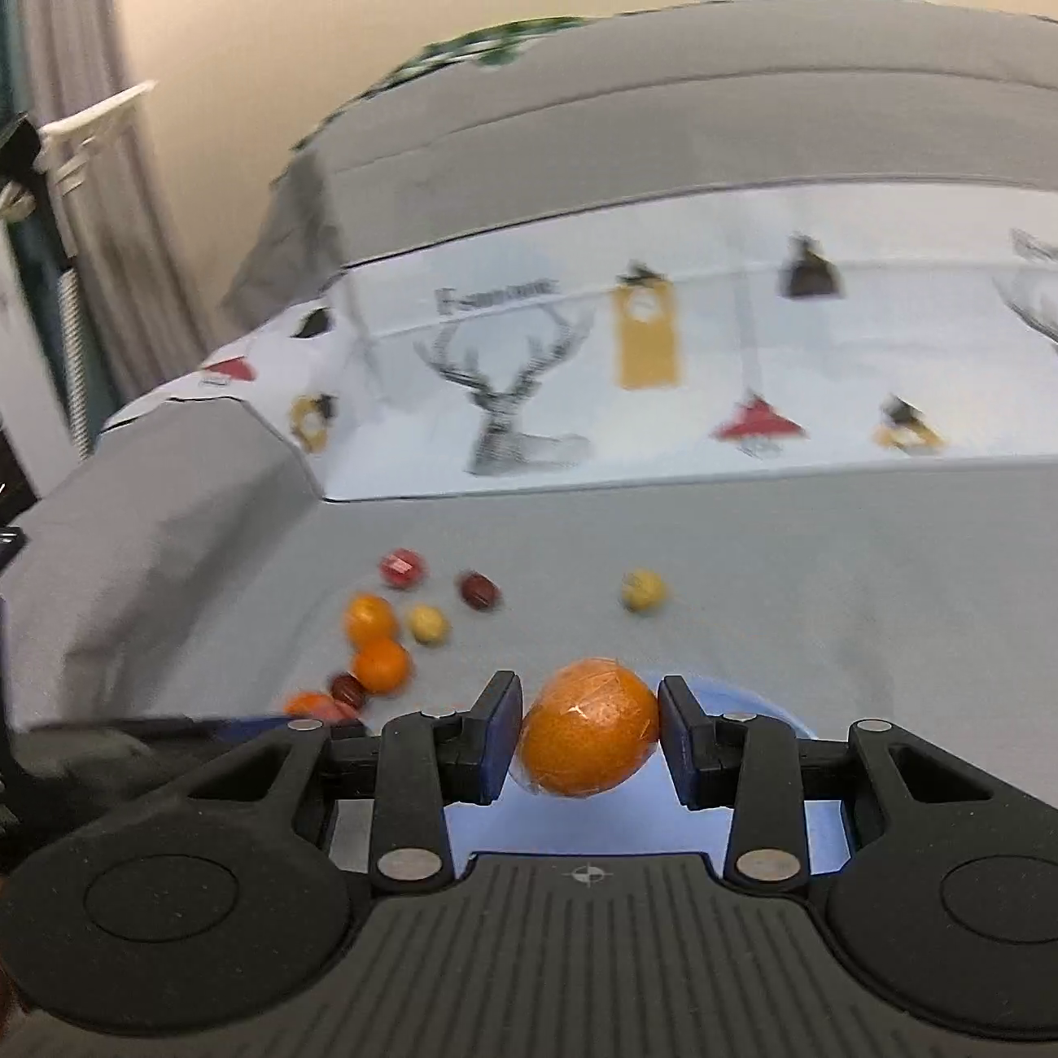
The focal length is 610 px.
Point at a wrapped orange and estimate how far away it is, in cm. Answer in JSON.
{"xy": [587, 727], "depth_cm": 13.3}
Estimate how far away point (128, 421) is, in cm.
48.9
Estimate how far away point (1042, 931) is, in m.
0.04
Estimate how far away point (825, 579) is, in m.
0.38
